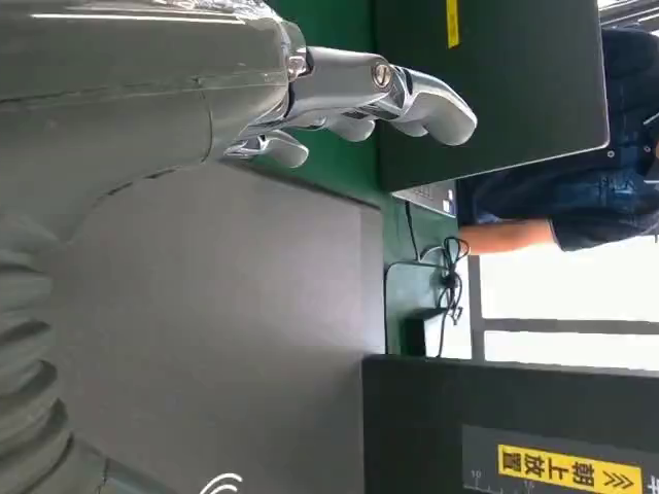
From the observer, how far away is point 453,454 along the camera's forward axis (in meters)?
0.303

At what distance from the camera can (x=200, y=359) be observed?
0.762ft

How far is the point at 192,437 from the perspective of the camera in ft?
0.733

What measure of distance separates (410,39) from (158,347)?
14.99 inches

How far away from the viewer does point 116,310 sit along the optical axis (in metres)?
0.199

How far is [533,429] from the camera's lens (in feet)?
0.899

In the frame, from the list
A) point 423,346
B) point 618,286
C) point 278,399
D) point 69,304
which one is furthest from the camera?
point 618,286

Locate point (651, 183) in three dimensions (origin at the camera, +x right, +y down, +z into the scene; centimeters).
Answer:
(53.8, -10.6, 69.4)

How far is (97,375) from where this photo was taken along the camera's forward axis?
189mm

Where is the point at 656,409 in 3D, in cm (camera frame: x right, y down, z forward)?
(18.8, 9.3, 23.7)

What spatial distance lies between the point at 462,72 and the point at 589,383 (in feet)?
0.927

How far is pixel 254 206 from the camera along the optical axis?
276 mm

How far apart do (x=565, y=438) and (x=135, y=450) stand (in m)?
0.243

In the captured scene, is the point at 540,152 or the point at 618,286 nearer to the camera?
the point at 540,152

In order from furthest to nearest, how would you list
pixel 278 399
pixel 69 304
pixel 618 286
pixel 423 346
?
pixel 618 286 → pixel 423 346 → pixel 278 399 → pixel 69 304

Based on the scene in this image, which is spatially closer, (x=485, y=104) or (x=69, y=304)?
(x=69, y=304)

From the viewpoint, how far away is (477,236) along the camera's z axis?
0.847 meters

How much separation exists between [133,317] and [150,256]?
29 mm

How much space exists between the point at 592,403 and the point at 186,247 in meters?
0.254

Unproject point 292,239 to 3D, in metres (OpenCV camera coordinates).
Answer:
(-0.024, -0.005, 0.303)

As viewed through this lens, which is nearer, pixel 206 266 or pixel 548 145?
pixel 206 266

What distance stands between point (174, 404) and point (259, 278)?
0.086m

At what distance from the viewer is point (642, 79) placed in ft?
2.218
